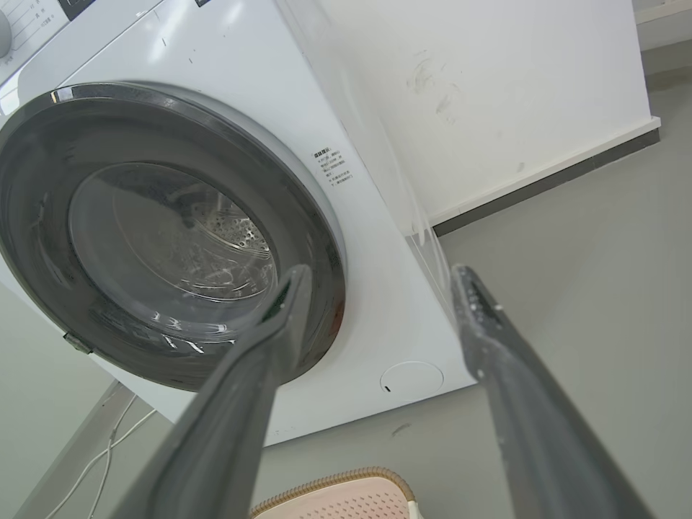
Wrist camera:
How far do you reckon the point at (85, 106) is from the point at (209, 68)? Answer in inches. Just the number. 5.2
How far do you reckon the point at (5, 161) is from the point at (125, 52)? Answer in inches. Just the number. 8.1
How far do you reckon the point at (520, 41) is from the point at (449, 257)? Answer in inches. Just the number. 23.1
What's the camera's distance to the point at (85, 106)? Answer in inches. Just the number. 15.1
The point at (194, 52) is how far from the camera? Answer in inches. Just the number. 15.2
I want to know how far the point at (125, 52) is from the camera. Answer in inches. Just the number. 15.4
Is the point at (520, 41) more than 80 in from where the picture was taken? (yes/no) no
